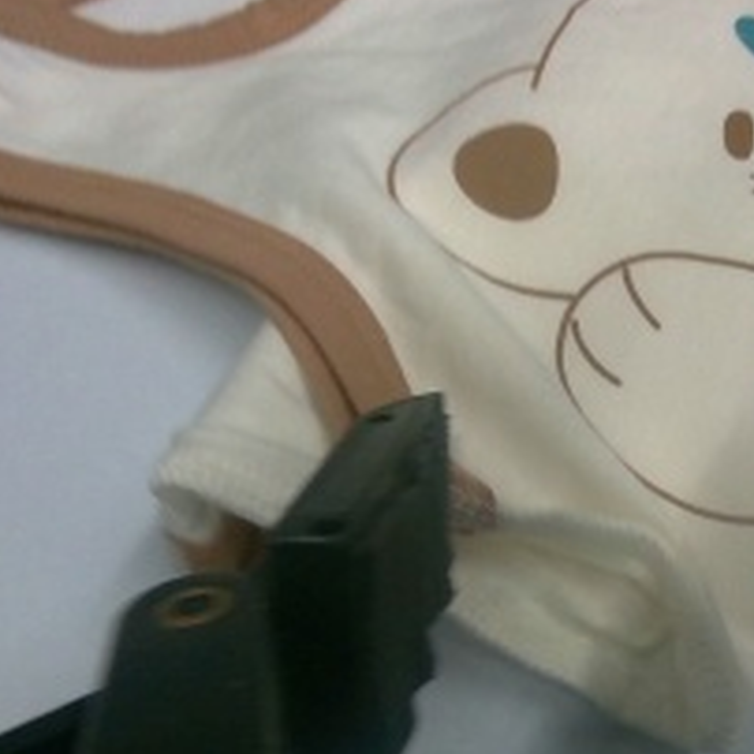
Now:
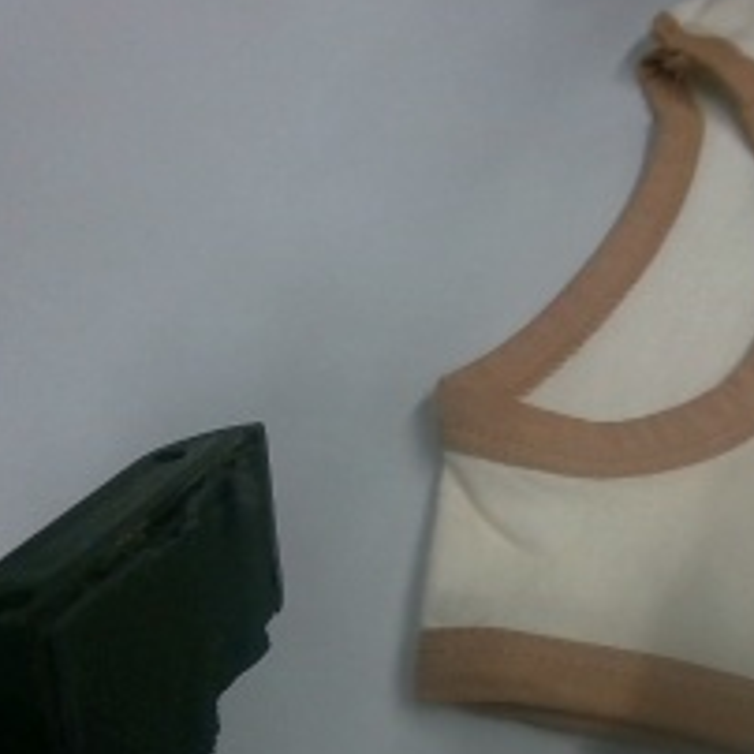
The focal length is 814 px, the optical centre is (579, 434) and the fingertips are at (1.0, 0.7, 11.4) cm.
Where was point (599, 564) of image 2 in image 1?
[70, 118]
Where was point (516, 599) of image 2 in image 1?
out of view
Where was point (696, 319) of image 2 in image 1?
out of view
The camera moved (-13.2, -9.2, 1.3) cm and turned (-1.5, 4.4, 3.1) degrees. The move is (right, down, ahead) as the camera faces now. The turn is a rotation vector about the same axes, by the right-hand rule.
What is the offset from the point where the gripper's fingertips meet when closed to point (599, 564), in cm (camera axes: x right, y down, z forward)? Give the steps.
In image 1: (70, 118)
Lens distortion: small
Corrected for the turn = (70, 118) rotated by (1.5, -4.4, -3.1) degrees = (-46, 107)
Parallax in x = -46 - 599 = -645 px
Pixels from centre = -46 - 579 = -625 px
Depth = (focal length * move right - pixels from centre * move ahead) / parallax = (814 * (-13.2) - (-625) * 1.3) / (-645) = (-10744.8 - (-812.5)) / (-645) = -9932.3 / (-645) = 15.4 cm
Right of the camera = (x - centre x) * depth / focal length = (599 - 579) * 15.4 / 814 = 0.4 cm
Down from the camera = (y - centre y) * depth / focal length = (564 - 434) * 15.4 / 814 = 2.5 cm
From the fingertips = (right, down, depth) - fingertips = (0.4, 2.5, 15.4) - (1.0, 0.7, 11.4) = (-0.6, 1.8, 4.0) cm
Between the fingers? no
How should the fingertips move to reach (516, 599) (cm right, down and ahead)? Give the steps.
In image 1: out of view, so can't triangulate
Depth: about 14.5 cm
Right of the camera = (x - centre x) * depth / focal length = (516 - 579) * 14.5 / 814 = -1.1 cm
Down from the camera = (y - centre y) * depth / focal length = (599 - 434) * 14.5 / 814 = 2.9 cm
From the fingertips = (right, down, depth) - fingertips = (-1.1, 2.9, 14.5) - (1.0, 0.7, 11.4) = (-2.1, 2.2, 3.1) cm
Between the fingers? no
